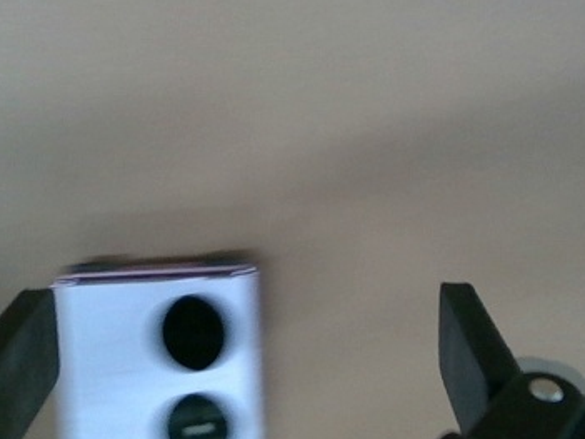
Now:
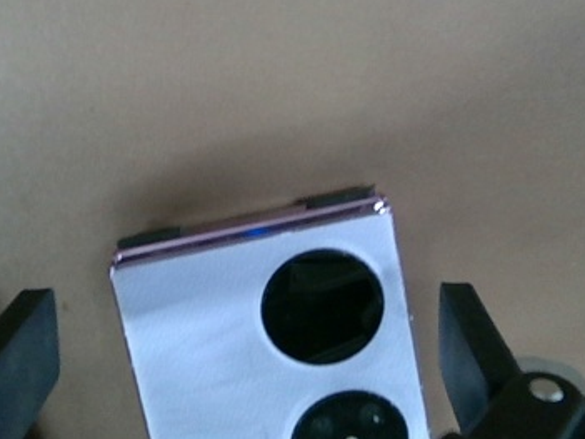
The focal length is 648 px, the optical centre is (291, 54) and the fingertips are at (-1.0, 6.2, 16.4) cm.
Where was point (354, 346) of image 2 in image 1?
[212, 363]
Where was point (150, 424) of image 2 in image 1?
[72, 393]
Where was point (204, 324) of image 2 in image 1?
[116, 333]
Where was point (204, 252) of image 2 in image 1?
[125, 284]
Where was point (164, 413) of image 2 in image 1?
[82, 387]
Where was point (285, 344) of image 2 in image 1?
[167, 354]
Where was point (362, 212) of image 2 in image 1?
[232, 274]
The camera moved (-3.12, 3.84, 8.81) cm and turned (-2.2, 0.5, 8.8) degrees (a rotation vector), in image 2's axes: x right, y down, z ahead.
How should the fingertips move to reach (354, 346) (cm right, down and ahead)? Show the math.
In image 1: (212, 363)
Lens distortion: small
Corrected for the turn = (212, 363) rotated by (2.2, -0.5, -8.8) degrees = (253, 342)
Disparity in x = 253 − 354 = -101 px
Pixels from centre = 253 − 291 = -38 px
Depth = (focal length × move right − pixels from centre × move ahead) ÷ disparity = (648 × (-3.12) − (-38) × 8.81) ÷ (-101) = (-2021.76 − (-334.78)) ÷ (-101) = -1686.98 ÷ (-101) = 16.7 cm
Right of the camera = (x − centre x) × depth ÷ focal length = (354 − 291) × 16.7 ÷ 648 = 1.6 cm
Down from the camera = (y − centre y) × depth ÷ focal length = (346 − 54) × 16.7 ÷ 648 = 7.5 cm
Offset = (right, down, depth) − fingertips = (1.6, 7.5, 16.7) − (-1.0, 6.2, 16.4) = (2.6, 1.3, 0.3) cm
Between the fingers? maybe
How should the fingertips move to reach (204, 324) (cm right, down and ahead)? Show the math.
In image 1: (116, 333)
Lens distortion: small
Corrected for the turn = (116, 333) rotated by (2.2, -0.5, -8.8) degrees = (155, 328)
Disparity in x = 155 − 204 = -49 px
Pixels from centre = 155 − 291 = -136 px
Depth = (focal length × move right − pixels from centre × move ahead) ÷ disparity = (648 × (-3.12) − (-136) × 8.81) ÷ (-49) = (-2021.76 − (-1198.16)) ÷ (-49) = -823.6 ÷ (-49) = 16.8 cm
Right of the camera = (x − centre x) × depth ÷ focal length = (204 − 291) × 16.8 ÷ 648 = -2.3 cm
Down from the camera = (y − centre y) × depth ÷ focal length = (324 − 54) × 16.8 ÷ 648 = 7.0 cm
Offset = (right, down, depth) − fingertips = (-2.3, 7.0, 16.8) − (-1.0, 6.2, 16.4) = (-1.3, 0.8, 0.4) cm
Between the fingers? yes
